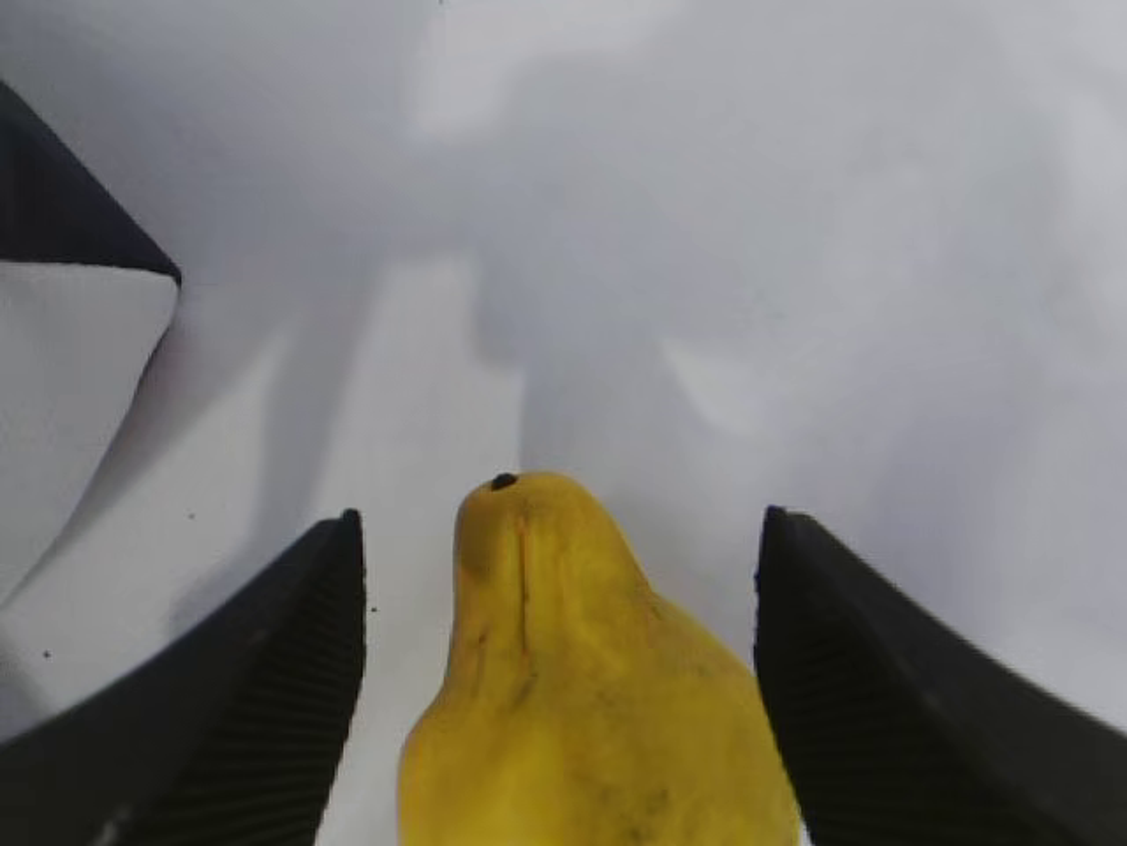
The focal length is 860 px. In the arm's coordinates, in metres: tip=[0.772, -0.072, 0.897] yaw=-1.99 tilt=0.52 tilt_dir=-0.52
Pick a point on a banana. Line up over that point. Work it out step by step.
Banana: at (592, 721)
Going straight down, the gripper lands at: (552, 560)
Offset right in the image ≈ 0.006 m
Offset up in the image ≈ -0.024 m
Image right, in the arm's axes = (cos(yaw), sin(yaw)) = (cos(-1.99), sin(-1.99)) = (-0.407, -0.913)
Image up, in the arm's axes = (-sin(yaw), cos(yaw)) = (0.913, -0.407)
Move = offset right · image right + offset up · image up = 0.006 · (-0.407, -0.913) + (-0.024) · (0.913, -0.407) = (-0.024, 0.004) m
Goal = tip + move = (0.772, -0.072) + (-0.024, 0.004) = (0.748, -0.068) m
Length of the move = √((-0.024)² + 0.004²) = 0.024 m
Lined up to begin with (within 0.02 m)? 0.024 ≥ 0.02, so no
